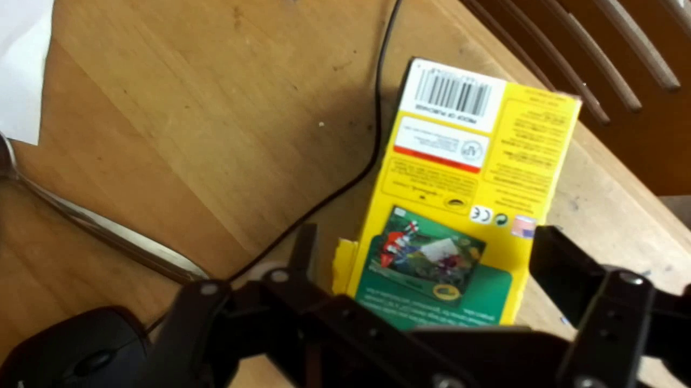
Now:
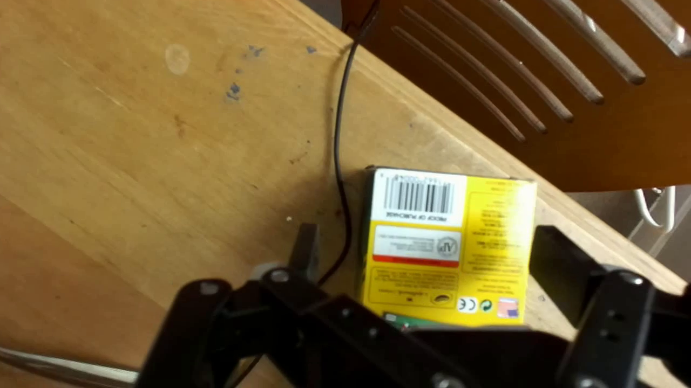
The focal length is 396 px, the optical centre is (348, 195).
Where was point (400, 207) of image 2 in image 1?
[431, 101]
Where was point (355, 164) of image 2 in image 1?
[396, 81]
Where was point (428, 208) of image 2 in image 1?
[460, 107]
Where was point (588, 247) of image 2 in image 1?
[627, 209]
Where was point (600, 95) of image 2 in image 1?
[676, 81]
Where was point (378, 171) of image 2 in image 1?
[415, 61]
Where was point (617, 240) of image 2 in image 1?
[662, 211]
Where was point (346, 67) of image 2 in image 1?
out of view
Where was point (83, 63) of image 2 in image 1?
out of view
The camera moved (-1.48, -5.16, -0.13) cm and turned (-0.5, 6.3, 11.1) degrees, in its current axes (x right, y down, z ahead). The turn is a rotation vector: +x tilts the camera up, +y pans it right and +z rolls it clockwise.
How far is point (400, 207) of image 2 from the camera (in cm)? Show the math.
Same point in image 1: (431, 101)
Lens distortion: small
With the camera's turn undone = (431, 101) rotated by (0.5, -6.3, -11.1) degrees = (367, 89)
Disparity in y = 89 - 207 = -118 px
Pixels from centre = 89 - 195 = -106 px
Depth = (focal length × move down - pixels from centre × move ahead) / disparity = (396 × (-5.16) - (-106) × (-0.13)) / (-118) = (-2043.36 - 13.78) / (-118) = -2057.14 / (-118) = 17.4 cm
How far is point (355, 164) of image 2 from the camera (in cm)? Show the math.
Same point in image 1: (396, 81)
Lens distortion: small
With the camera's turn undone = (396, 81) rotated by (0.5, -6.3, -11.1) degrees = (329, 75)
Disparity in y = 75 - 164 = -89 px
Pixels from centre = 75 - 195 = -120 px
Depth = (focal length × move down - pixels from centre × move ahead) / disparity = (396 × (-5.16) - (-120) × (-0.13)) / (-89) = (-2043.36 - 15.6) / (-89) = -2058.96 / (-89) = 23.1 cm
